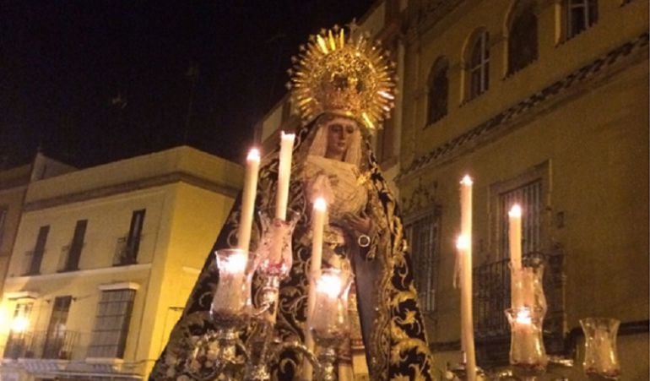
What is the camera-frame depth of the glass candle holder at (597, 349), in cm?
227.5
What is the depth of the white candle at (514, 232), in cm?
251.8
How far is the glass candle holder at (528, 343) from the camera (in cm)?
223.2
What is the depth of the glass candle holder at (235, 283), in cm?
200.4
